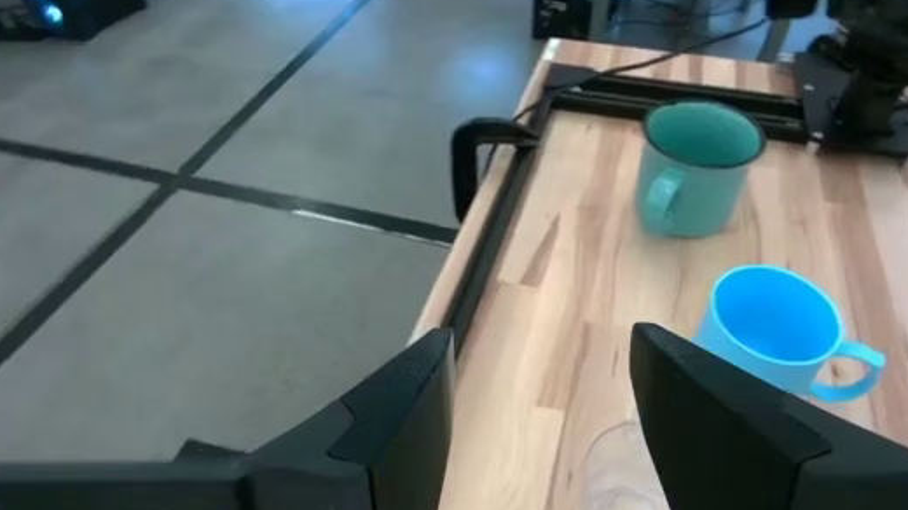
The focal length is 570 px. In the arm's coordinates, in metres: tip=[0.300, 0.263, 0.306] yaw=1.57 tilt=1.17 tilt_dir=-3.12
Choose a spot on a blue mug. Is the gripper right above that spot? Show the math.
Blue mug: at (770, 327)
Where the gripper would land: below the image
Offset right in the image ≈ 0.188 m
Offset up in the image ≈ 0.207 m
Image right, in the arm's axes = (cos(yaw), sin(yaw)) = (cos(1.57), sin(1.57)) = (0.001, 1.000)
Image up, in the arm's axes = (-sin(yaw), cos(yaw)) = (-1.000, 0.001)
Move = offset right × image right + offset up × image up = 0.188 × (0.001, 1.000) + 0.207 × (-1.000, 0.001) = (-0.207, 0.188) m
Target = tip + move = (0.300, 0.263) + (-0.207, 0.188) = (0.093, 0.451) m
Distance to move = √((-0.207)² + 0.188²) = 0.280 m
Lined up (within 0.02 m)? 0.280 ≥ 0.02, so no
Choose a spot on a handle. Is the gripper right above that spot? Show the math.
Handle: at (852, 350)
Where the gripper would land: below the image
Offset right in the image ≈ 0.222 m
Offset up in the image ≈ 0.166 m
Image right, in the arm's axes = (cos(yaw), sin(yaw)) = (cos(1.57), sin(1.57)) = (0.001, 1.000)
Image up, in the arm's axes = (-sin(yaw), cos(yaw)) = (-1.000, 0.001)
Move = offset right × image right + offset up × image up = 0.222 × (0.001, 1.000) + 0.166 × (-1.000, 0.001) = (-0.166, 0.222) m
Target = tip + move = (0.300, 0.263) + (-0.166, 0.222) = (0.134, 0.485) m
Distance to move = √((-0.166)² + 0.222²) = 0.277 m
Lined up (within 0.02 m)? 0.277 ≥ 0.02, so no
